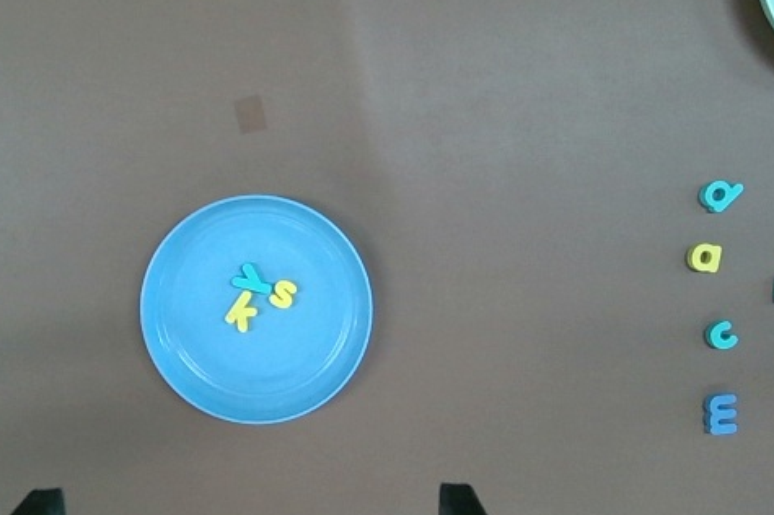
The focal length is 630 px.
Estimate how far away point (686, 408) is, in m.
0.567
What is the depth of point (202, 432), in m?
0.573
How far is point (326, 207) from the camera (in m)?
0.553
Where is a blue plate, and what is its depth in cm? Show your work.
Location: (266, 367)
Edges: (140, 309), (372, 309)
Size in the image = 372 - 140 = 232 px
Physical size ≈ 19.8 cm
Depth = focal length · physical size / size in the image = 630 · 19.8 / 232 = 53.8 cm
